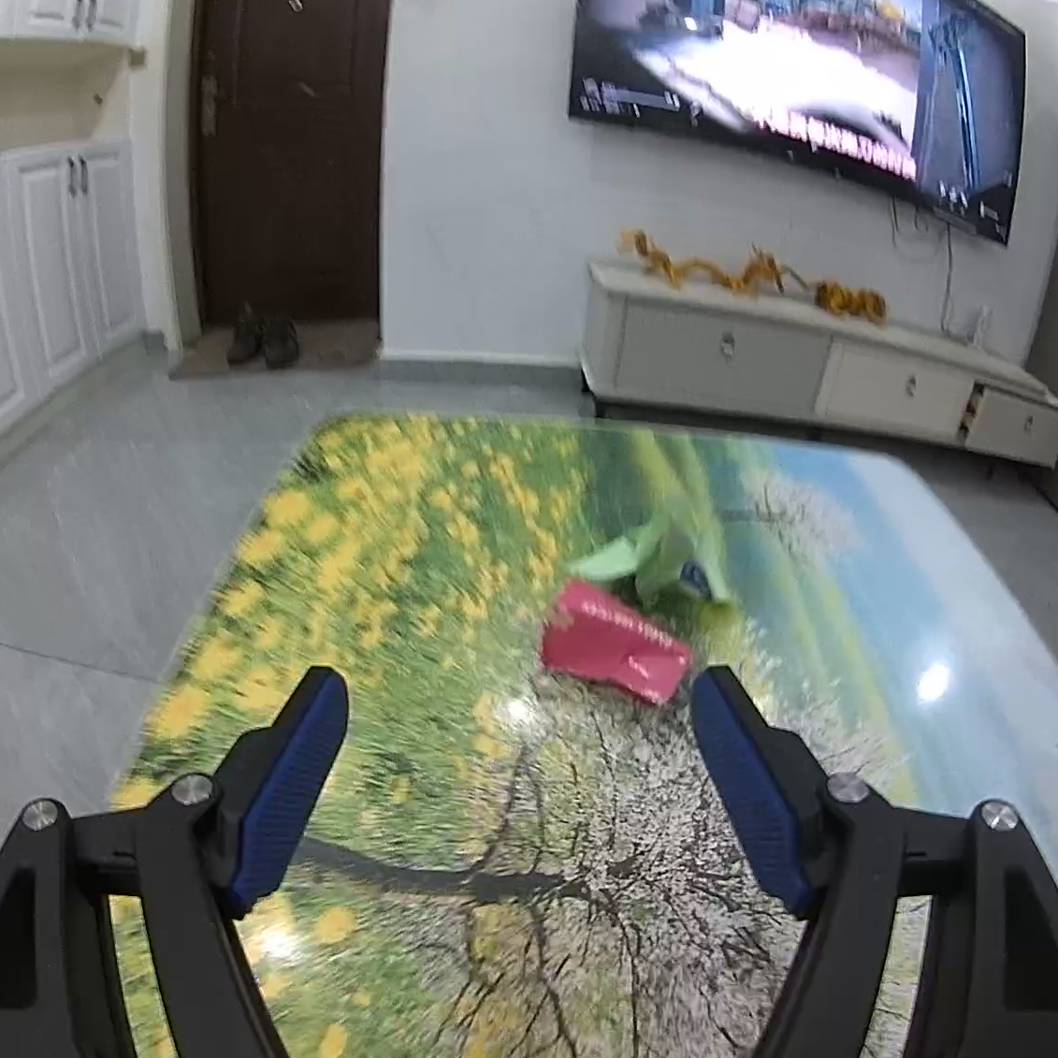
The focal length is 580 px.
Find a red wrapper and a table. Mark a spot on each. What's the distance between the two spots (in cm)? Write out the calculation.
Red wrapper: pixel (616, 642), depth: about 25.9 cm
Table: pixel (996, 684), depth: about 26.6 cm
Offset across the image: about 27.0 cm
Depth offset = 26.6 - 25.9 = 0.7 cm
Total distance = sqrt(offset across the image^2 + depth offset^2) = sqrt(27.0^2 + 0.7^2) = 27.0 cm
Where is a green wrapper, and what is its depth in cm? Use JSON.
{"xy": [659, 557], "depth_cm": 29.2}
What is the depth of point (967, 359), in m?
1.361
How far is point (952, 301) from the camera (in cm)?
147.8
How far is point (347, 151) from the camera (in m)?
1.770
